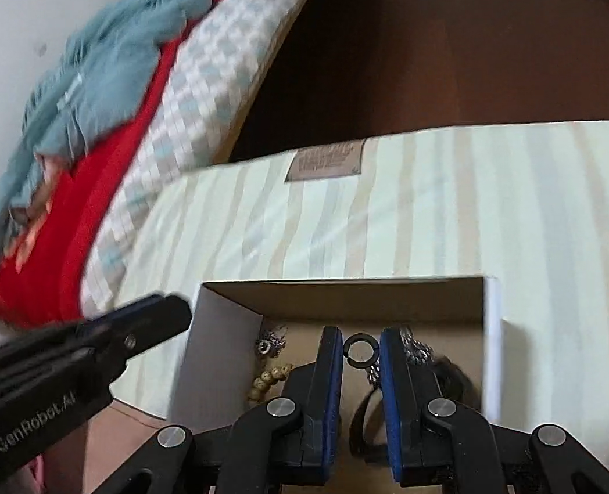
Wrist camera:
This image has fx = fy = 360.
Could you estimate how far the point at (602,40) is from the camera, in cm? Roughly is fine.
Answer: The distance between the lens and the point at (602,40) is 69 centimeters.
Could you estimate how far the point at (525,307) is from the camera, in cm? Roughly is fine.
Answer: The distance between the lens and the point at (525,307) is 18 centimeters.
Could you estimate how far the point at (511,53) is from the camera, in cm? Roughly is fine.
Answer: The distance between the lens and the point at (511,53) is 85 centimeters.
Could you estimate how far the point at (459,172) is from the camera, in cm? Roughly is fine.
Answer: The distance between the lens and the point at (459,172) is 25 centimeters.
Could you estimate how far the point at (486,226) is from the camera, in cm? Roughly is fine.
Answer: The distance between the lens and the point at (486,226) is 22 centimeters.
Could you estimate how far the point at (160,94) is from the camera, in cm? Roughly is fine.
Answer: The distance between the lens and the point at (160,94) is 58 centimeters.
